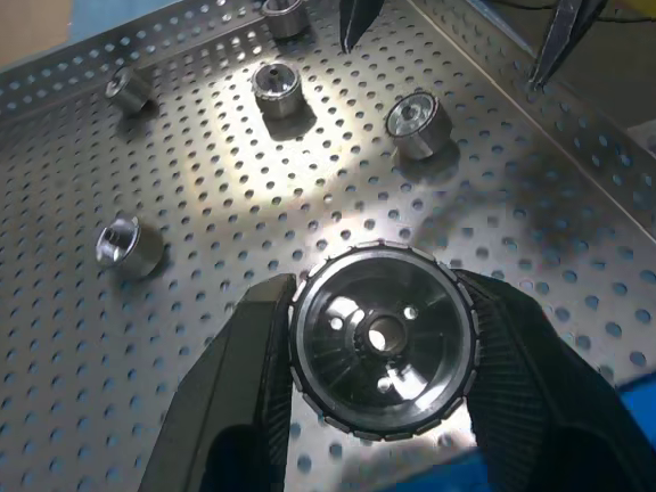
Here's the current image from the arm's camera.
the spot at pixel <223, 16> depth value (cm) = 41.2
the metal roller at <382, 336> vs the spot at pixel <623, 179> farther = spot at pixel <623, 179>
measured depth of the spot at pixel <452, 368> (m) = 0.085
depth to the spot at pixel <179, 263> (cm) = 27.9
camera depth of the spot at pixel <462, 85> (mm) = 306
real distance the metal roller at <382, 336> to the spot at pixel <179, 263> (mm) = 218
